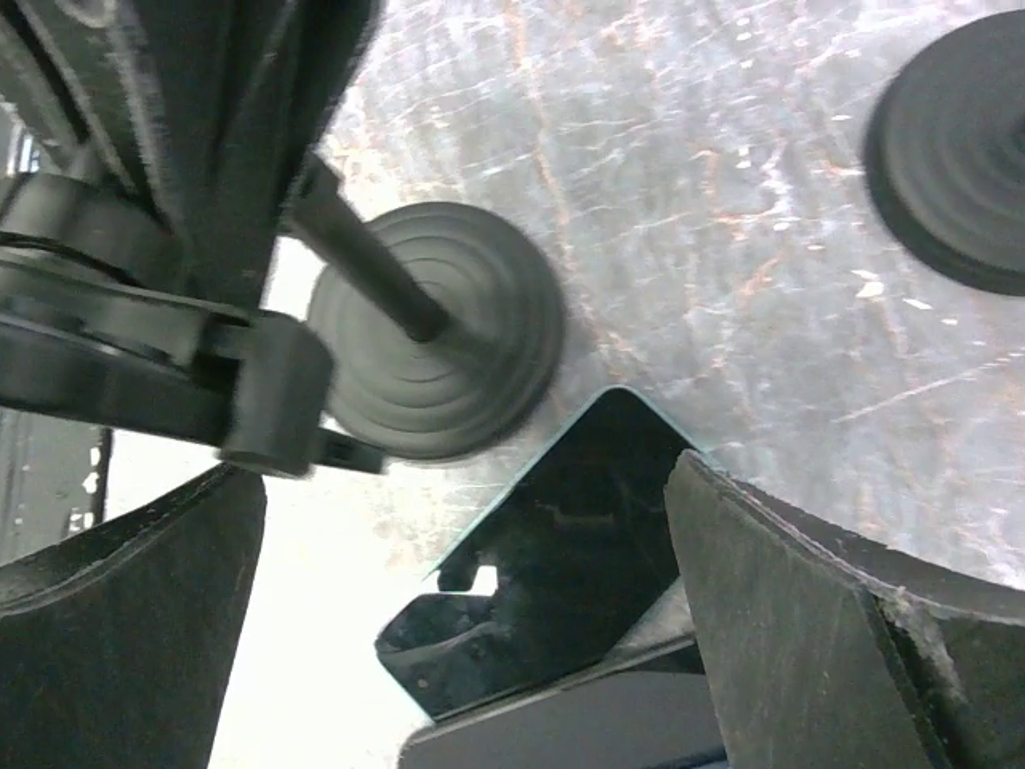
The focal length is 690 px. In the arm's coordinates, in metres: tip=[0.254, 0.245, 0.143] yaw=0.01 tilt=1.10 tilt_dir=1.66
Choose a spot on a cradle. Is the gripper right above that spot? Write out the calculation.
Cradle: pixel (55, 345)
Where the gripper would land: (522, 494)
Error right in the picture ≈ -0.030 m
Error up in the picture ≈ 0.005 m
Picture right, in the arm's axes = (cos(yaw), sin(yaw)) = (cos(0.01), sin(0.01)) = (1.000, 0.010)
Picture up, in the arm's axes = (-sin(yaw), cos(yaw)) = (-0.010, 1.000)
Move = error right × picture right + error up × picture up = -0.030 × (1.000, 0.010) + 0.005 × (-0.010, 1.000) = (-0.030, 0.005) m
Target = tip + move = (0.254, 0.245) + (-0.030, 0.005) = (0.224, 0.250) m
Distance to move = √((-0.030)² + 0.005²) = 0.030 m
Lined up (within 0.02 m)? 0.030 ≥ 0.02, so no
